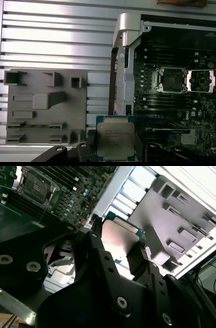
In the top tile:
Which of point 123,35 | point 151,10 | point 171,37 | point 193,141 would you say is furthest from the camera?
point 151,10

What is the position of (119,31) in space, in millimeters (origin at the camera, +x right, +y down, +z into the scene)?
(23, -92, 240)

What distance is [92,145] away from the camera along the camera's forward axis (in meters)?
0.113

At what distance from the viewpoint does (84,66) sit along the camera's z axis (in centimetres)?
39.4

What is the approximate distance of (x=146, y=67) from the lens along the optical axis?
0.382 metres

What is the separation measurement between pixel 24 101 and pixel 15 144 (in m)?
0.127

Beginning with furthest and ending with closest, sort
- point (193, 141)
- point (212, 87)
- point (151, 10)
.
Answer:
point (151, 10)
point (193, 141)
point (212, 87)

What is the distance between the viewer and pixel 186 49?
385 mm

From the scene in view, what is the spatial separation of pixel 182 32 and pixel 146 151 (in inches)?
9.68

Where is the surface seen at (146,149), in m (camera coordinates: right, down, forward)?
(0.032, 0.055, 0.108)

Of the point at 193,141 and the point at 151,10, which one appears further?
the point at 151,10

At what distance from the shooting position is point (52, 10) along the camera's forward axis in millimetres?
393

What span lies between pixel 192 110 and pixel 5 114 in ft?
1.770

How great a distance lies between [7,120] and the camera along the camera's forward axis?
371 mm

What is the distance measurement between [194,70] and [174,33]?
0.157m

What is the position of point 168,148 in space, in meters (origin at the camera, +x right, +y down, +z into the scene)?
(0.174, 0.189, 0.378)

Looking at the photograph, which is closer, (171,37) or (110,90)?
(171,37)

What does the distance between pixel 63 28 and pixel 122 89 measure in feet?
0.888

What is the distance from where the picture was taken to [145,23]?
23.3 cm

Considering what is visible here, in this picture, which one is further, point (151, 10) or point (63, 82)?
point (151, 10)

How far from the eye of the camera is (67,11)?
1.297 feet

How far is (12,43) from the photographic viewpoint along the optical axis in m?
0.385

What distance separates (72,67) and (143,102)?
0.229m
